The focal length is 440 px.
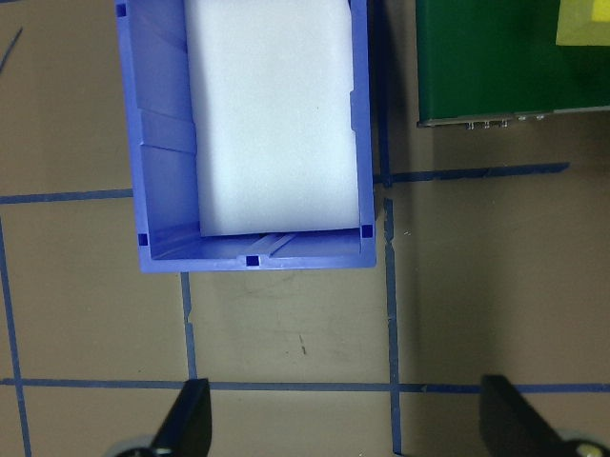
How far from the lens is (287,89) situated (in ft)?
1.458

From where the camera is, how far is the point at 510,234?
458mm

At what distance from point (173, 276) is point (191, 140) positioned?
168 mm

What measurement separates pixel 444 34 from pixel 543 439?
355 millimetres

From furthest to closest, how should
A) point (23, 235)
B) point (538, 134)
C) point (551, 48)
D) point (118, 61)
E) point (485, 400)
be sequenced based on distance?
point (23, 235) → point (118, 61) → point (538, 134) → point (551, 48) → point (485, 400)

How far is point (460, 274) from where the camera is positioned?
47.0 cm

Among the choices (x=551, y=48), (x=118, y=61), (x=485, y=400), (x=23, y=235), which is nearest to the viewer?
(x=485, y=400)

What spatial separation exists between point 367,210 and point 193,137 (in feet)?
0.707

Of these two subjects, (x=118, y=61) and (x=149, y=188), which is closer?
(x=149, y=188)

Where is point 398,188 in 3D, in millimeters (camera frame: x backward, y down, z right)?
(-470, -44, 96)

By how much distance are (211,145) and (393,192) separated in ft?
0.652

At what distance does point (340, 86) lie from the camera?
43.6 centimetres

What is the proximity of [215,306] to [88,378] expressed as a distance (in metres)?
0.200

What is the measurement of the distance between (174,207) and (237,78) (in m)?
0.147

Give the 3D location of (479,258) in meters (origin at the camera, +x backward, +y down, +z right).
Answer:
(-0.466, 0.031, 0.180)

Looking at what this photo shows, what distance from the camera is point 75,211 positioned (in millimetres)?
533

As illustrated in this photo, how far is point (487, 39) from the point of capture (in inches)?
14.80

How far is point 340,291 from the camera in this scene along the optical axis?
0.493 meters

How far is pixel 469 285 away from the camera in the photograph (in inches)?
18.51

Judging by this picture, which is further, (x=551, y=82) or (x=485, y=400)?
(x=551, y=82)

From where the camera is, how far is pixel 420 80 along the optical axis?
0.393m

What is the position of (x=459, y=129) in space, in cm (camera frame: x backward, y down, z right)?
(-45.4, -10.3, 15.5)

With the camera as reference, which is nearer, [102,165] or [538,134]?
[538,134]
